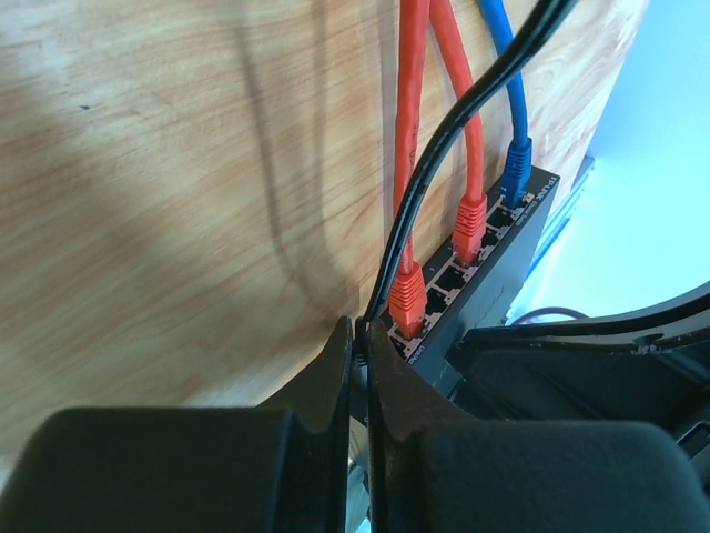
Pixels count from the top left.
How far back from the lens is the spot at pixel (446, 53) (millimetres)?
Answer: 116 millimetres
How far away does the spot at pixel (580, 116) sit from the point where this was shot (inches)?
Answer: 12 inches
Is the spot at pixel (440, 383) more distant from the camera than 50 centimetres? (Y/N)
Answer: N
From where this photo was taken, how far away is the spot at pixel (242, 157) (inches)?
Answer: 3 inches
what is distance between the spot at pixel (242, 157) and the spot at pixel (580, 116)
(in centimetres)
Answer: 31 centimetres
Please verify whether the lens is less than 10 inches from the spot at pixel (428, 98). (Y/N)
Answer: Y
